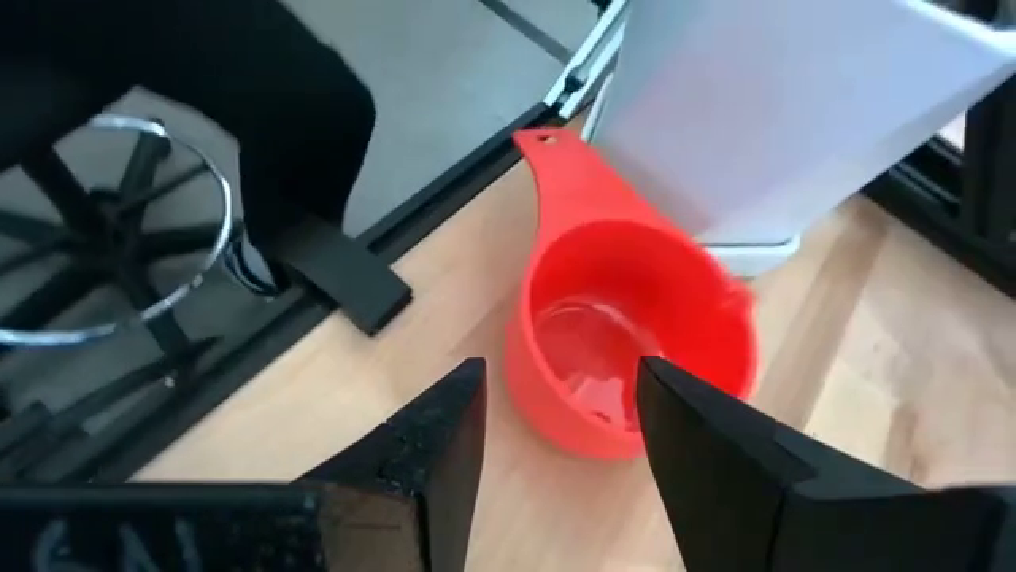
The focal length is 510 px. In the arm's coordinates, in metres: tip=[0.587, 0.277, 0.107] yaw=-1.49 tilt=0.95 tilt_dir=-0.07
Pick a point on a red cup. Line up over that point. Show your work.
Red cup: pixel (629, 296)
Spot straight below the gripper: (488, 479)
Gap right in the picture ≈ 0.056 m
Gap up in the picture ≈ 0.074 m
Picture right, in the arm's axes = (cos(yaw), sin(yaw)) = (cos(-1.49), sin(-1.49)) = (0.081, -0.997)
Picture up, in the arm's axes = (-sin(yaw), cos(yaw)) = (0.997, 0.081)
Move = gap right · picture right + gap up · picture up = 0.056 · (0.081, -0.997) + 0.074 · (0.997, 0.081) = (0.078, -0.050) m
New position = tip + move = (0.587, 0.277) + (0.078, -0.050) = (0.665, 0.227) m
Length of the move = √(0.078² + (-0.050)²) = 0.093 m
Lined up before moving (within 0.02 m)? 0.093 ≥ 0.02, so no
